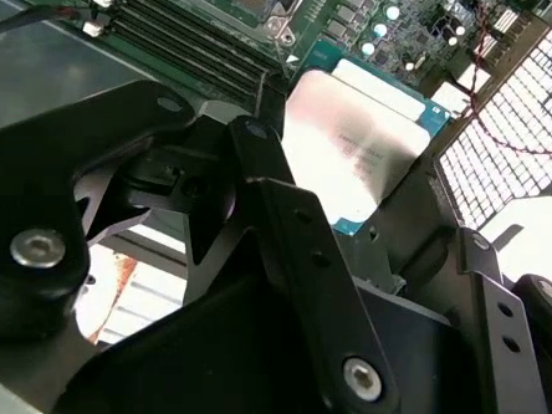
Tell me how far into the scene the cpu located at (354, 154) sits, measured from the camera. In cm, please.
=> 14.5 centimeters
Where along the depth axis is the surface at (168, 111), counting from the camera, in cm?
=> 10.5 centimeters
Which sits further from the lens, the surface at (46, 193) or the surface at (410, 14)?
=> the surface at (410, 14)
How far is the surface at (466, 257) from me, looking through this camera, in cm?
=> 11.0 centimeters
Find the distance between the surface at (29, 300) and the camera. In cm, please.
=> 6.3 centimeters
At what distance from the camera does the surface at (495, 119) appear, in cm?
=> 26.6 centimeters
